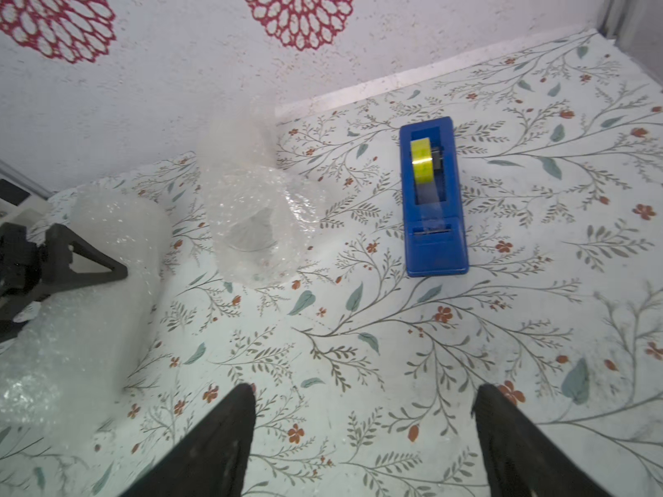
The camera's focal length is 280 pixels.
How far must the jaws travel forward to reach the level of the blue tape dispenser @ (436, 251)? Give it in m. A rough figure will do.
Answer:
0.16 m
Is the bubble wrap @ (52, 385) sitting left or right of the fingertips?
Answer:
left
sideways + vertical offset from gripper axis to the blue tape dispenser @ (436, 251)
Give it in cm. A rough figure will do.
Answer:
right: 6 cm, down: 3 cm
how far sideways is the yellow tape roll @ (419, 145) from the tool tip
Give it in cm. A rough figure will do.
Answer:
right: 5 cm
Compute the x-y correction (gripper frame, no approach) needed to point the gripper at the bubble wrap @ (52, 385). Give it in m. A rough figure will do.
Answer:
left: 0.30 m, down: 0.14 m
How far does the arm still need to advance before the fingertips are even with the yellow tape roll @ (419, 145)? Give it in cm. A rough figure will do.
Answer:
22 cm
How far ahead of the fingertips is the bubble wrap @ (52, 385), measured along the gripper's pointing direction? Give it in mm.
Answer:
115 mm
